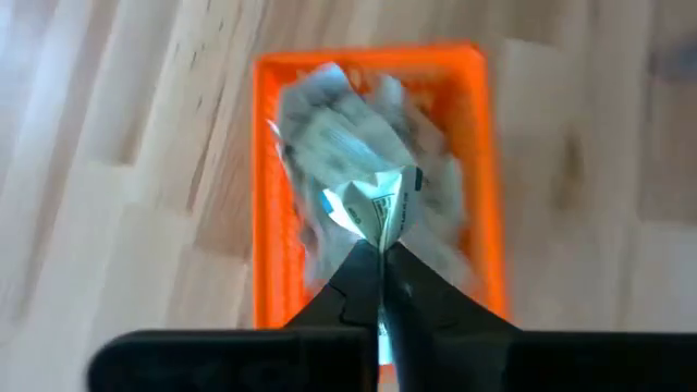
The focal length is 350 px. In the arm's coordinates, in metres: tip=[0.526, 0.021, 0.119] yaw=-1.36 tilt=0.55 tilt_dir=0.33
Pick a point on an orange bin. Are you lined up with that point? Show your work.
Orange bin: pixel (439, 70)
Where the gripper would land: (380, 266)
Error right in the image ≈ 0.033 m
Error up in the image ≈ 0.102 m
Image right, in the arm's axes = (cos(yaw), sin(yaw)) = (cos(-1.36), sin(-1.36)) = (0.209, -0.978)
Image up, in the arm's axes = (-sin(yaw), cos(yaw)) = (0.978, 0.209)
Move = error right * image right + error up * image up = 0.033 * (0.209, -0.978) + 0.102 * (0.978, 0.209) = (0.107, -0.011) m
New position = tip + move = (0.526, 0.021) + (0.107, -0.011) = (0.633, 0.010) m
Distance to move = sqrt(0.107^2 + (-0.011)^2) = 0.108 m
Lined up (within 0.02 m)? 0.108 >= 0.02, so no
